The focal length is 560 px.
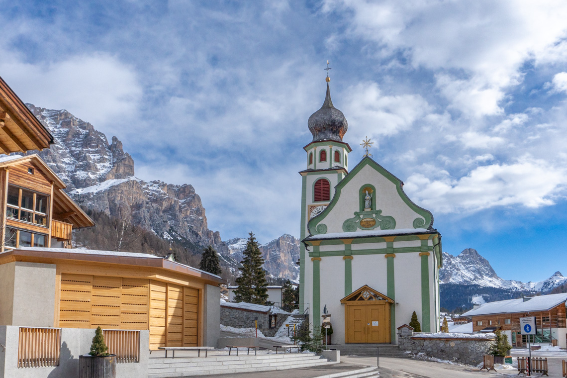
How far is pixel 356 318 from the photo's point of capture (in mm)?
31820

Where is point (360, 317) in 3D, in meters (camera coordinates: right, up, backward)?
(4.36, -7.29, -31.77)

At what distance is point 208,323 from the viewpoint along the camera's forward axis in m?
21.9

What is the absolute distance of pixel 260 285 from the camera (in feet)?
178

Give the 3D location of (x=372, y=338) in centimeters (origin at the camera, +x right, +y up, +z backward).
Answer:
(494, -834, -3120)

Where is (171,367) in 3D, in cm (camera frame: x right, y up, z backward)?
(-291, -463, -1455)

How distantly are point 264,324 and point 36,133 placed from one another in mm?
29238

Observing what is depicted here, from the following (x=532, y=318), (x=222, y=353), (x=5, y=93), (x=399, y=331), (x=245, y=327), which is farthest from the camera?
(x=245, y=327)

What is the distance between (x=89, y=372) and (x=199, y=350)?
674 centimetres

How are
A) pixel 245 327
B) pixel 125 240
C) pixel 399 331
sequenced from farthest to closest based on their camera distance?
pixel 125 240 → pixel 245 327 → pixel 399 331

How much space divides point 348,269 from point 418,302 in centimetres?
438

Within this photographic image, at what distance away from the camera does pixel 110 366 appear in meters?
11.7

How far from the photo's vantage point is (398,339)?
1161 inches

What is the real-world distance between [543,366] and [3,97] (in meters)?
23.9

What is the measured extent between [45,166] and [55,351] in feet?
74.1

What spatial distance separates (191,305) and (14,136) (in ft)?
42.4

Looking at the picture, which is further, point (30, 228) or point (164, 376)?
point (30, 228)

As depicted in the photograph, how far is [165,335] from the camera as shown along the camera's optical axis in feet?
63.5

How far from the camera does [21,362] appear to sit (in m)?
11.1

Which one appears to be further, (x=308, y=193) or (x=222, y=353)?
(x=308, y=193)

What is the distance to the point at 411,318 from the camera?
3118 cm

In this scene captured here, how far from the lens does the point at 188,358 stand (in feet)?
51.8

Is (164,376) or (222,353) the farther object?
(222,353)
